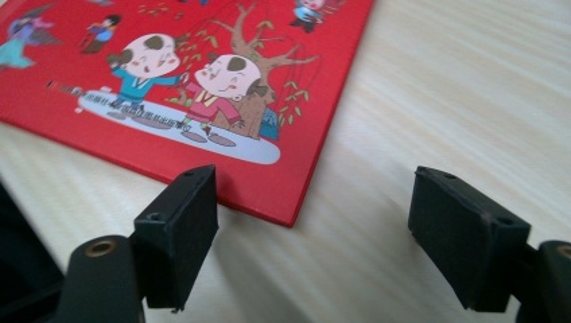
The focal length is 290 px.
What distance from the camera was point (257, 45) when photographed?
12.5cm

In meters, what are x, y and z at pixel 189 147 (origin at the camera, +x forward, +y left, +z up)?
(0.101, 0.033, 0.005)

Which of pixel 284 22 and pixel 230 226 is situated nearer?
pixel 230 226

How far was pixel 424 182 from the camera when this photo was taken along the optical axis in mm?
81

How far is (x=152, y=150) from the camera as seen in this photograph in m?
0.101

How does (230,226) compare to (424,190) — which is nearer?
(424,190)

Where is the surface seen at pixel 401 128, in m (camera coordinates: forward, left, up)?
(0.121, -0.048, 0.014)

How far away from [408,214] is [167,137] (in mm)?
90

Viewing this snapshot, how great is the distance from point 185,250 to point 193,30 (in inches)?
4.10

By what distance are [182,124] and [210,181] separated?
3.3 cm

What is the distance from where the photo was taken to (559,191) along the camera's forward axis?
0.107 m

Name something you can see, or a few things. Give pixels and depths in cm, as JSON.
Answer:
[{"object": "book", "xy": [202, 67], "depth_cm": 11.9}]

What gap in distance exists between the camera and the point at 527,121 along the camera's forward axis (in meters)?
0.119

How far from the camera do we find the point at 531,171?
0.362 feet

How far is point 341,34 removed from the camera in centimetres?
12.6

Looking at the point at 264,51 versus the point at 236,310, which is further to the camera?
the point at 264,51

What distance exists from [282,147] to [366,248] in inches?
1.81

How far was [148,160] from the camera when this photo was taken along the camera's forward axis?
100 mm
